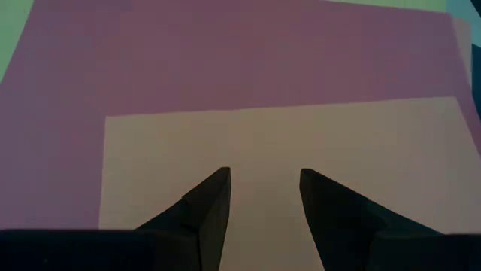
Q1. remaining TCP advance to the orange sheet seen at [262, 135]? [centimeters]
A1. 4.3 cm

